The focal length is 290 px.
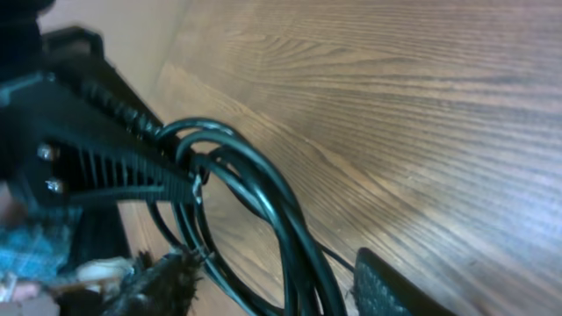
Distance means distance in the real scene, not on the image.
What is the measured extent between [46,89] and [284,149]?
0.944 ft

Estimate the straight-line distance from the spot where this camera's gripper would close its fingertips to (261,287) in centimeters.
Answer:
28.3

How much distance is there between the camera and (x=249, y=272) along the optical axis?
0.37 metres

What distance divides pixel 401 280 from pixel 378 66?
282 millimetres

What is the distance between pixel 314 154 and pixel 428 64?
14.9 centimetres

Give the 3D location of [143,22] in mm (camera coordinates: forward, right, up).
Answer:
(784, -374, 372)

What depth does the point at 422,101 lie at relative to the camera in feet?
0.87

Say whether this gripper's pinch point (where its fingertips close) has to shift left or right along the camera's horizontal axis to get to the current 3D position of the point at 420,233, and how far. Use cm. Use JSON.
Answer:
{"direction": "right", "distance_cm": 11.9}

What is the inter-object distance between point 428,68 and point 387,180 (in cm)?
11.3

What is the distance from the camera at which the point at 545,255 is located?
0.597 feet

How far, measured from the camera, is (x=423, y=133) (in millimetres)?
257

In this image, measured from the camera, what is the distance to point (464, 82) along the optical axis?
243 millimetres

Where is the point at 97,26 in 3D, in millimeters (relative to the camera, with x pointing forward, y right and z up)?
(730, -470, 336)

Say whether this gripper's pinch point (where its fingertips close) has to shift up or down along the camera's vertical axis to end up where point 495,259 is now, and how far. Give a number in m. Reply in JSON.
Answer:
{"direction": "down", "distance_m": 0.038}

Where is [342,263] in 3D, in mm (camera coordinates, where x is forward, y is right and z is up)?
(280, 63, -106)

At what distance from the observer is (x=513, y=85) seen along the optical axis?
218 millimetres

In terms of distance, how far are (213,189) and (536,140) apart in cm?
40.8

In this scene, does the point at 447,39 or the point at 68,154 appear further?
the point at 447,39

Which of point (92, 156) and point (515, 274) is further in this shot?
point (515, 274)

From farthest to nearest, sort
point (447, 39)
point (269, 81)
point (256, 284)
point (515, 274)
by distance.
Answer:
point (269, 81) > point (256, 284) > point (447, 39) > point (515, 274)

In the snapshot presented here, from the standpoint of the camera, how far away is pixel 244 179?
10.7 cm

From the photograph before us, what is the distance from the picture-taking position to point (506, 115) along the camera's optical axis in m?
0.22

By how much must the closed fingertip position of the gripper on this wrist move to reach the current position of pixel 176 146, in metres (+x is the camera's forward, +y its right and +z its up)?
(0.039, -0.048, 0.040)

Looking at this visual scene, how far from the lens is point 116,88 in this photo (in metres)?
0.13

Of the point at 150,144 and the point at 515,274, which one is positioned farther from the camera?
the point at 515,274

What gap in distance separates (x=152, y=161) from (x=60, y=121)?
0.119 feet

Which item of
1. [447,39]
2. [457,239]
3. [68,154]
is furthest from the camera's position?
[447,39]
